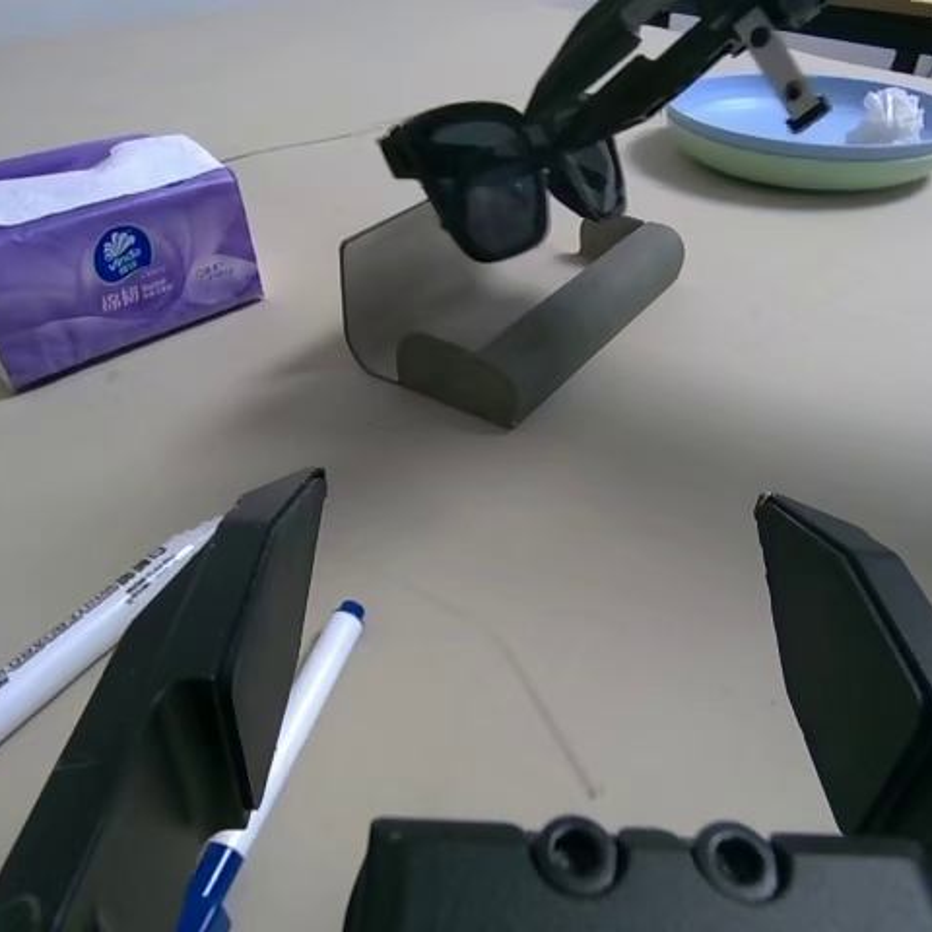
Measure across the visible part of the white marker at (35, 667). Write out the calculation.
Physical size ≈ 1.5 cm
Edges: (23, 652), (56, 693)
Apparent size = √((56 - 23)² + (693 - 652)²) = 53 px
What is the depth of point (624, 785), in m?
0.191
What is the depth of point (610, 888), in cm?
5.6
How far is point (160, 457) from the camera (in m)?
0.290
